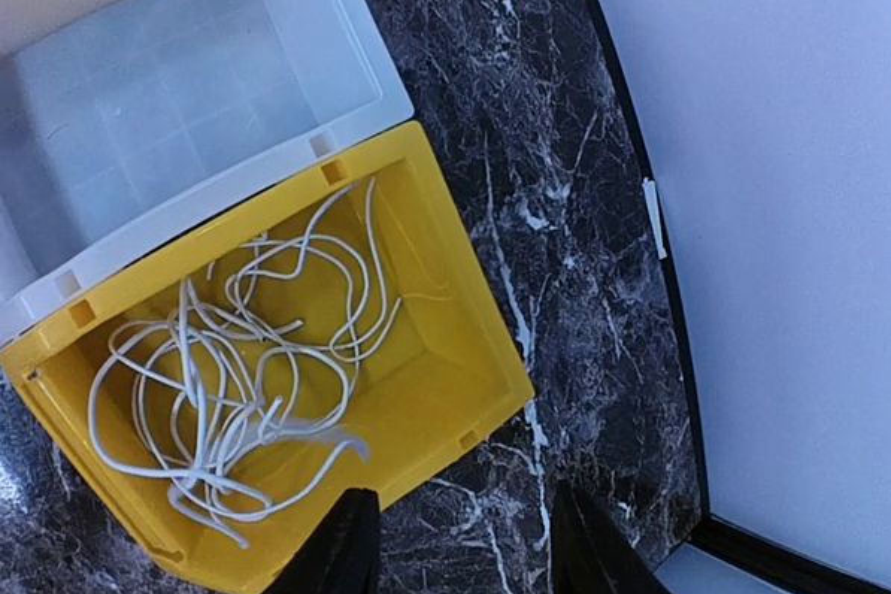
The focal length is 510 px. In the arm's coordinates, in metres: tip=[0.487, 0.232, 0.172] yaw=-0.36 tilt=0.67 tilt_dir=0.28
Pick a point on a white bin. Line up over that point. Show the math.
White bin: pixel (194, 52)
Where the gripper would land: (290, 349)
Gap right in the image ~ -0.043 m
Gap up in the image ~ 0.133 m
Image right, in the arm's axes = (cos(yaw), sin(yaw)) = (cos(-0.36), sin(-0.36)) = (0.936, -0.352)
Image up, in the arm's axes = (-sin(yaw), cos(yaw)) = (0.352, 0.936)
Move = gap right * image right + gap up * image up = -0.043 * (0.936, -0.352) + 0.133 * (0.352, 0.936) = (0.007, 0.140) m
Target = tip + move = (0.487, 0.232) + (0.007, 0.140) = (0.494, 0.372) m
Distance to move = sqrt(0.007**2 + 0.140**2) = 0.140 m
Lined up before the move (within 0.02 m)? 0.140 >= 0.02, so no
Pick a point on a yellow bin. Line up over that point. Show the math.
Yellow bin: pixel (445, 378)
Where the gripper would land: (290, 349)
Gap right in the image ~ 0.060 m
Gap up in the image ~ -0.013 m
Image right, in the arm's axes = (cos(yaw), sin(yaw)) = (cos(-0.36), sin(-0.36)) = (0.936, -0.352)
Image up, in the arm's axes = (-sin(yaw), cos(yaw)) = (0.352, 0.936)
Move = gap right * image right + gap up * image up = 0.060 * (0.936, -0.352) + (-0.013) * (0.352, 0.936) = (0.052, -0.033) m
Target = tip + move = (0.487, 0.232) + (0.052, -0.033) = (0.539, 0.199) m
Distance to move = sqrt(0.052**2 + (-0.033)**2) = 0.062 m
Lined up before the move (within 0.02 m)? 0.062 >= 0.02, so no
